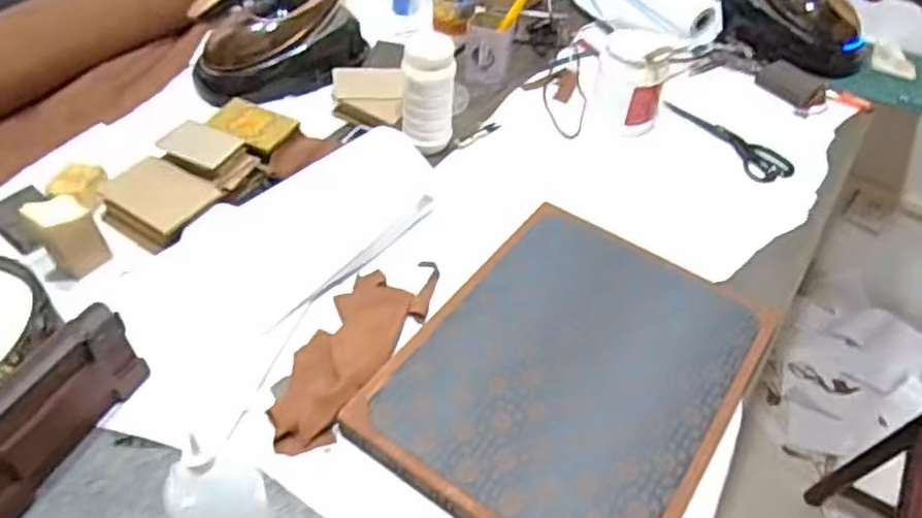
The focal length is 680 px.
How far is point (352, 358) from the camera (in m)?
0.850
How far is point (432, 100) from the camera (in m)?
1.052
